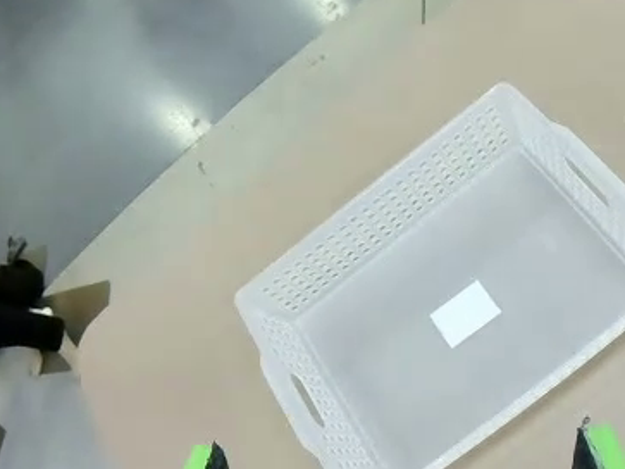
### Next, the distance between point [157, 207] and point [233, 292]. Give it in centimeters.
137 cm

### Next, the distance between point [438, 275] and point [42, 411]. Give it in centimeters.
177 cm

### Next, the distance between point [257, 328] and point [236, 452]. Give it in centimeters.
13 cm

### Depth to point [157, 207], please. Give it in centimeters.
192 cm

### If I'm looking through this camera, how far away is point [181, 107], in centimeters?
205 cm

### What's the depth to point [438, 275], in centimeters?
52 cm

